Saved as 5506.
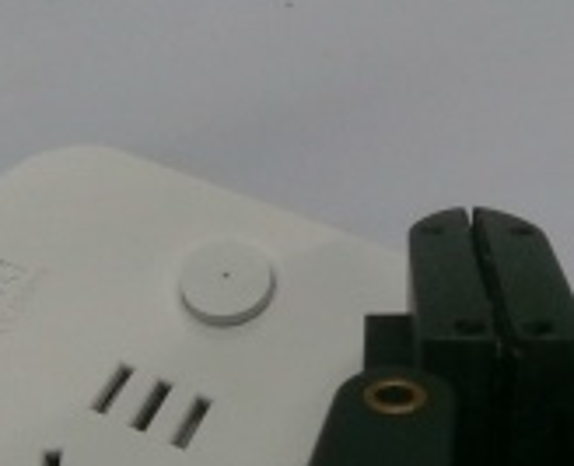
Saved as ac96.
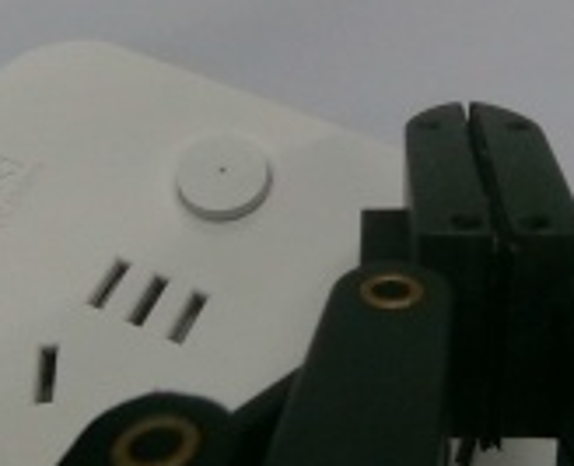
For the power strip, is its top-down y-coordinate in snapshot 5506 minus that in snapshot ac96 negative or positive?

Positive.

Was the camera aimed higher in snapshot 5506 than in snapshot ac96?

Yes.

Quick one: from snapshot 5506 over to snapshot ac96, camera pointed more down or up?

Down.

